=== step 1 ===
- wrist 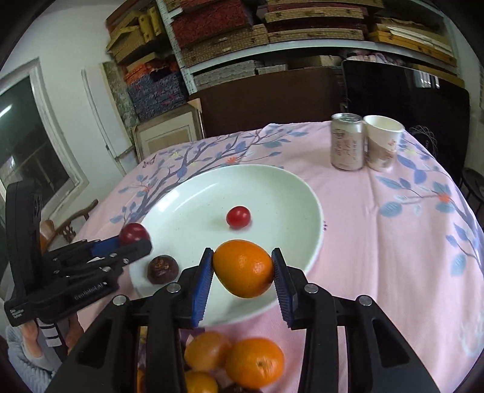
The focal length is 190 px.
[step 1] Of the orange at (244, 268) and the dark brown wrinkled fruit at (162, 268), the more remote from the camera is the dark brown wrinkled fruit.
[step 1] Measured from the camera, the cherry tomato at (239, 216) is 23.4 centimeters away.
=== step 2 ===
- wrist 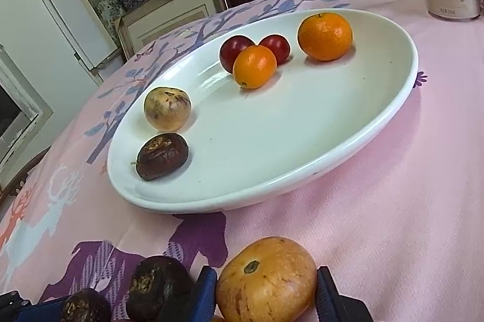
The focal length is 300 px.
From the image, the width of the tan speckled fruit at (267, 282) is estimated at 4.2 centimeters.
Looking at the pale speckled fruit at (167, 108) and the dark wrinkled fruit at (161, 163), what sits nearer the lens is the dark wrinkled fruit.
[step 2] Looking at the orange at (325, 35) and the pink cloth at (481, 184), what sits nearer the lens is the pink cloth.
